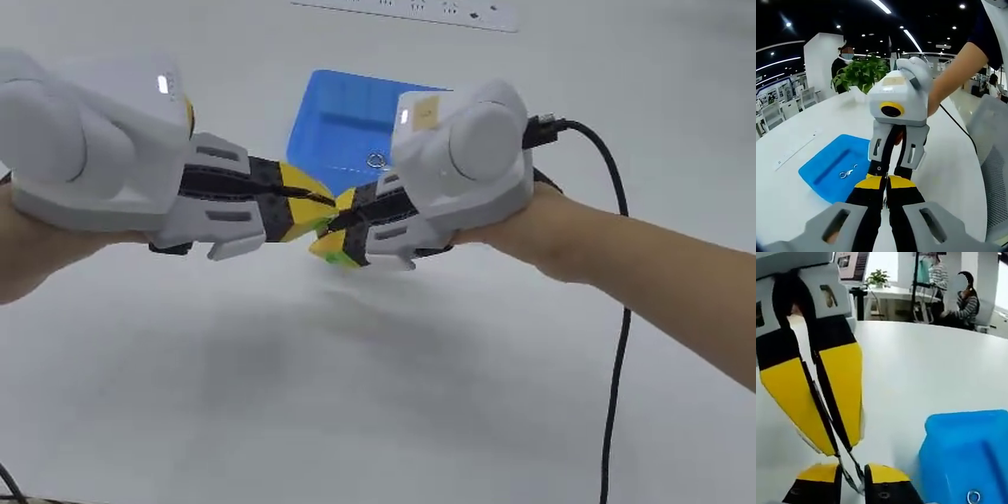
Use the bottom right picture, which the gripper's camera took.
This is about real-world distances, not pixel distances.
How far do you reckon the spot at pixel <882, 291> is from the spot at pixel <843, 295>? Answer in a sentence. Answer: It's about 85.0 inches.
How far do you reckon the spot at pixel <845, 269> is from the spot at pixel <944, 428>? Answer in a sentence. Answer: It's about 31.3 inches.
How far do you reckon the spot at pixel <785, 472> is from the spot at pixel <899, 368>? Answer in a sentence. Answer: It's about 10.0 inches.
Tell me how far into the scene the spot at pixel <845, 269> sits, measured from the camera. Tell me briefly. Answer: Looks like 26.3 inches.
